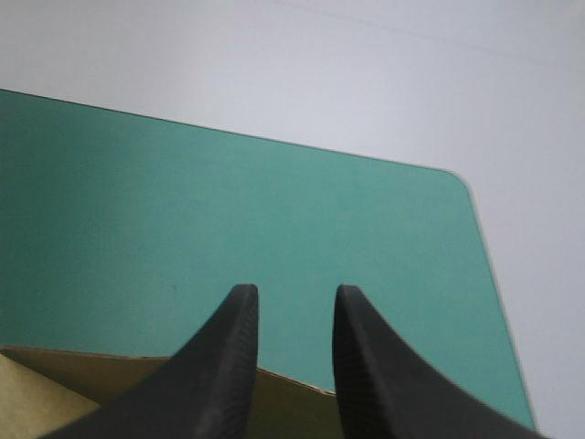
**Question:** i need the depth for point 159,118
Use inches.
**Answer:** 21.5 inches

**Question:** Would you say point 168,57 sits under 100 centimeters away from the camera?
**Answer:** yes

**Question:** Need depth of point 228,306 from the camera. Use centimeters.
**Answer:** 10.3 centimeters

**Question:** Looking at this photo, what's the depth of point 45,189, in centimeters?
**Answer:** 46.8 centimeters

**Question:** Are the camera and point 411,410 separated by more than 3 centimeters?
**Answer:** yes

